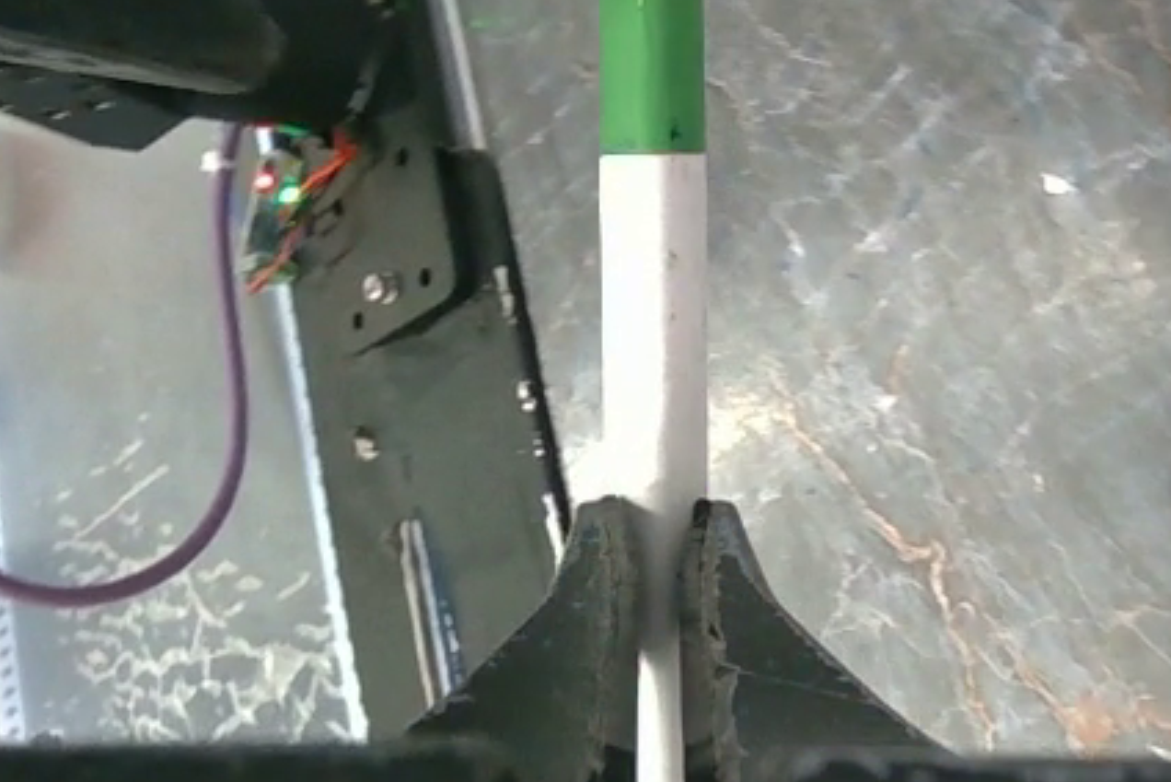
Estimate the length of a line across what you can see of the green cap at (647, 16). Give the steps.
Real size ≈ 1.2 cm
Opposite edges: (600, 16), (702, 16)
Apparent size = 702 − 600 = 102 px
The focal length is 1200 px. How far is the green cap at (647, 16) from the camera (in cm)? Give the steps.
Depth = focal length × real size / apparent size = 1200 × 1.2 / 102 = 14.1 cm
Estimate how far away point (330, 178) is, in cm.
39.6
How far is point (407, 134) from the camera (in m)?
0.366
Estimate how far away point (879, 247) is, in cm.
26.3
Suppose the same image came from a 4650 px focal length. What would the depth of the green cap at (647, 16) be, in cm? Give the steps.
Depth = focal length × real size / apparent size = 4650 × 1.2 / 102 = 54.7 cm
